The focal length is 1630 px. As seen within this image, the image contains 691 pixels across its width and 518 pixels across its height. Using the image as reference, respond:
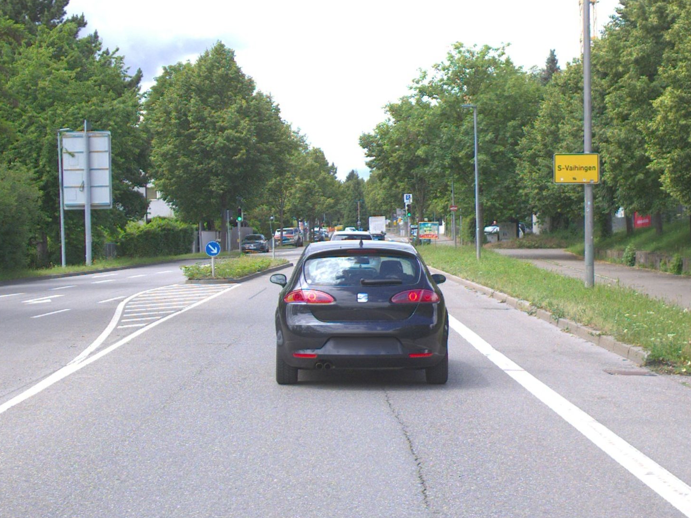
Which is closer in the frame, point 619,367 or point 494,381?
point 494,381

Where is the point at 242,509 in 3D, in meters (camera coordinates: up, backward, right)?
(-1.40, -9.20, -0.58)

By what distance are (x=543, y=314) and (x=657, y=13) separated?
1072 inches

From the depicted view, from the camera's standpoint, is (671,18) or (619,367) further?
(671,18)

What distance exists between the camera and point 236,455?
11.3 meters

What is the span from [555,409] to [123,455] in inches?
180

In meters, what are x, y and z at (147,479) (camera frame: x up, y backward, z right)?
(-1.38, -10.30, -1.25)

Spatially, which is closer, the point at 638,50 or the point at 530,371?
the point at 530,371

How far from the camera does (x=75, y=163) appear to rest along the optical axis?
252 feet

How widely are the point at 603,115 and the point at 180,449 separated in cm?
5446

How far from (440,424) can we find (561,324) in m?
13.5

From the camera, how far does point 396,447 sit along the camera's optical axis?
38.7ft

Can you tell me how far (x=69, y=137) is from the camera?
249 ft

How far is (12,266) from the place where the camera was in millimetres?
55221

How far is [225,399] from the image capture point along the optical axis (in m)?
15.1

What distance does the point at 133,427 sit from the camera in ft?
42.5

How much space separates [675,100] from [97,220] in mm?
41047

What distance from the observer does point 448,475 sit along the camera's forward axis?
10.5 metres

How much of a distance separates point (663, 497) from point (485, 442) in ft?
8.77

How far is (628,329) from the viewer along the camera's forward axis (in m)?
22.0

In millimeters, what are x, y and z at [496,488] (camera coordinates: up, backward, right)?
(-1387, -9924, 913)

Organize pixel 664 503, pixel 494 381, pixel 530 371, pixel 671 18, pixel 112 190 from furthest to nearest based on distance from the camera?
pixel 112 190 → pixel 671 18 → pixel 530 371 → pixel 494 381 → pixel 664 503

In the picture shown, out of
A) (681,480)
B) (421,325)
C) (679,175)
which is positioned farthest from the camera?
(679,175)
